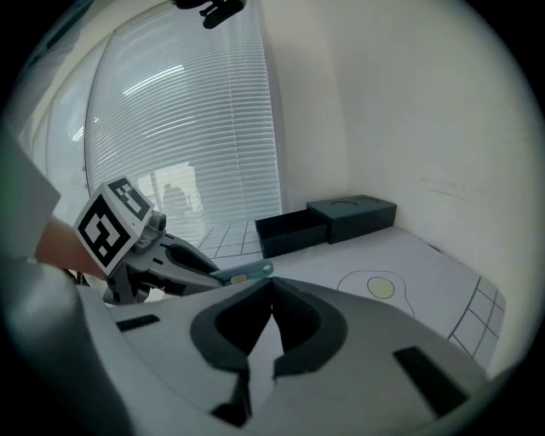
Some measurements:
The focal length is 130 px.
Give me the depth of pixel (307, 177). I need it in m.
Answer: 0.477
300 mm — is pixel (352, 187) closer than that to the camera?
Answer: No
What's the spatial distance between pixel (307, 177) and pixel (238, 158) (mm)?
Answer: 276
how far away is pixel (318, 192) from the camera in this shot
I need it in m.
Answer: 0.500
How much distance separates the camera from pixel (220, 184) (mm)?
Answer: 471
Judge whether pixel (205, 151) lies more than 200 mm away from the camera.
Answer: Yes
